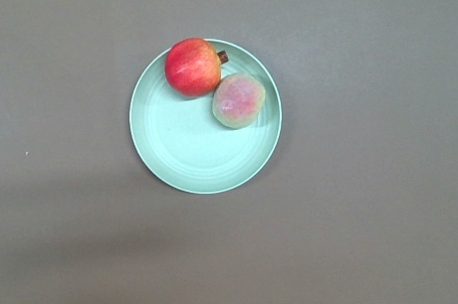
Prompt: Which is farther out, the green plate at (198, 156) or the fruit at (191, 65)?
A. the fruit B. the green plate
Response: B.

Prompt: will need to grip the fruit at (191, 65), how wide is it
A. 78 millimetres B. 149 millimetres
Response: A.

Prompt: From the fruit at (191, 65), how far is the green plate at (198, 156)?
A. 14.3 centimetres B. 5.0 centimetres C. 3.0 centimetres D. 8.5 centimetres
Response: A.

